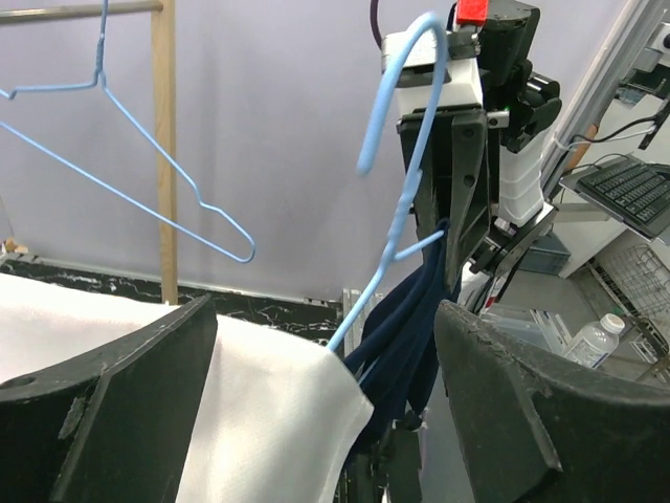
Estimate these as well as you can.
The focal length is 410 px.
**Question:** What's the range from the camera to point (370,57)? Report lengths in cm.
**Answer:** About 65.1 centimeters

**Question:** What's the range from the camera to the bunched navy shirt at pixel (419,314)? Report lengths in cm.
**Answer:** About 28.0 centimeters

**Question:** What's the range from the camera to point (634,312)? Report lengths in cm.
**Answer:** About 243.0 centimeters

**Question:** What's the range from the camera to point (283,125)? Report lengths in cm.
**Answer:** About 71.5 centimeters

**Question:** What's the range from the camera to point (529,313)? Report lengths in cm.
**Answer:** About 105.4 centimeters

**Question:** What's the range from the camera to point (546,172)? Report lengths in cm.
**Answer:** About 75.0 centimeters

